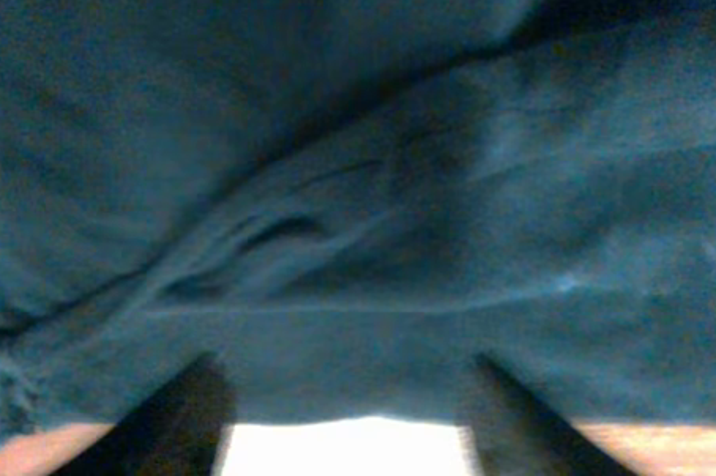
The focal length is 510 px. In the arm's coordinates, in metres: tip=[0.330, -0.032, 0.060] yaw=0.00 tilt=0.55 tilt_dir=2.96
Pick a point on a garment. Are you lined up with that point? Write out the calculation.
Garment: at (343, 147)
Where the gripper would land: (461, 249)
Offset right in the picture: about -0.039 m
Offset up in the picture: about 0.025 m
Picture right, in the arm's axes = (cos(yaw), sin(yaw)) = (cos(0.00), sin(0.00)) = (1.000, 0.000)
Picture up, in the arm's axes = (-sin(yaw), cos(yaw)) = (0.000, 1.000)
Move = offset right * picture right + offset up * picture up = -0.039 * (1.000, 0.000) + 0.025 * (0.000, 1.000) = (-0.039, 0.025) m
Goal = tip + move = (0.330, -0.032) + (-0.039, 0.025) = (0.291, -0.007) m
Distance to move = sqrt((-0.039)^2 + 0.025^2) = 0.046 m
Lined up (within 0.02 m)? 0.046 >= 0.02, so no
